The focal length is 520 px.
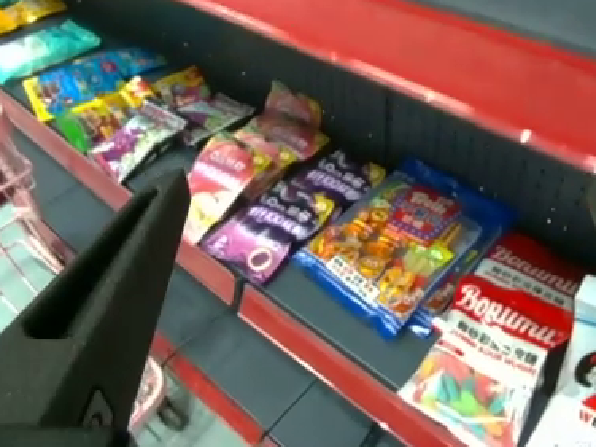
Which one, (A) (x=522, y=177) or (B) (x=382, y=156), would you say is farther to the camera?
(B) (x=382, y=156)

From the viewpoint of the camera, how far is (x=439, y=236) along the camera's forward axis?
64.0cm

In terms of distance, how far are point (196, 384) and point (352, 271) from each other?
0.54 metres

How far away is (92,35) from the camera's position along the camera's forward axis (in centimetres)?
113.2

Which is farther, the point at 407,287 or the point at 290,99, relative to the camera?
the point at 290,99

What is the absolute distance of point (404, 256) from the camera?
0.63 meters

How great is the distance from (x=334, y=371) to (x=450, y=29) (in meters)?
0.45

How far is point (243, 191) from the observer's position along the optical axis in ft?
2.47

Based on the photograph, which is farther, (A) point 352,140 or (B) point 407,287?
(A) point 352,140

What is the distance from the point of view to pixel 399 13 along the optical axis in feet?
0.79

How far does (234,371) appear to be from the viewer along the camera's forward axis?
103.4 centimetres

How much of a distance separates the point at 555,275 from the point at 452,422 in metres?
0.23

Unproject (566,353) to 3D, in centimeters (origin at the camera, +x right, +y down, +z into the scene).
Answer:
(27.5, 13.4, 51.4)

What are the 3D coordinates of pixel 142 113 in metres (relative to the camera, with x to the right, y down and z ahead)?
(-0.255, -0.181, 0.890)

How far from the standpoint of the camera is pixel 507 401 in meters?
0.50

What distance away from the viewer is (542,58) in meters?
0.20

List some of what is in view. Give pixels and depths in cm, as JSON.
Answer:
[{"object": "blue sweet bag", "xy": [388, 245], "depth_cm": 63.9}]

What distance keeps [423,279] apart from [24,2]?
1168 millimetres
